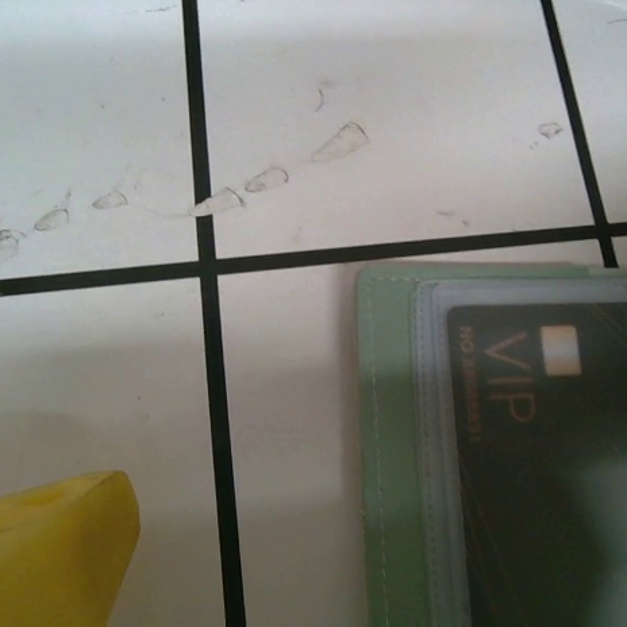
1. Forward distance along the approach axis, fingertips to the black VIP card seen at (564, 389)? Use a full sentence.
In the gripper's forward direction, the gap from the tips to the black VIP card seen at (564, 389) measures 3.0cm.
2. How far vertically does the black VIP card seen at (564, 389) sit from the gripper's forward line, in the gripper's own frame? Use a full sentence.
In the tool frame, the up-or-down offset from the tool line to the black VIP card seen at (564, 389) is 0.3cm up.
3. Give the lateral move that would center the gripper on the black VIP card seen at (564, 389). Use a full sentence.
For the fingers to line up with the black VIP card seen at (564, 389), the hand should shift 3.7cm to the right.
